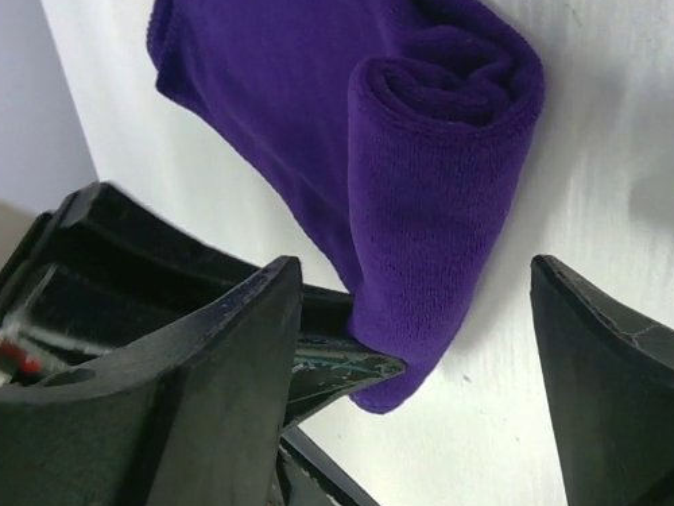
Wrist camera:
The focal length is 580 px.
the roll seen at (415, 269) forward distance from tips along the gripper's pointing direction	1.6 cm
